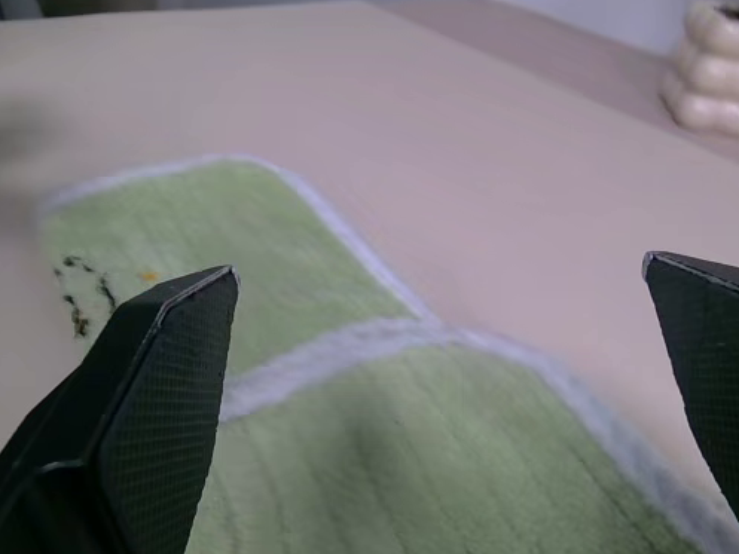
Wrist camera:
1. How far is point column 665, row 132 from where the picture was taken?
~0.427 m
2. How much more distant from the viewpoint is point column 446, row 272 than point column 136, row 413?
~0.190 m
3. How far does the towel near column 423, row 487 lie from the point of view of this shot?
~0.163 m
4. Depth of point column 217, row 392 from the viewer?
~0.090 m
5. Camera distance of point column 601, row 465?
~0.176 m
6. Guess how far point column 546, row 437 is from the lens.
~0.182 m
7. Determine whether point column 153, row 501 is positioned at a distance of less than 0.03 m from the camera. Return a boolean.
false
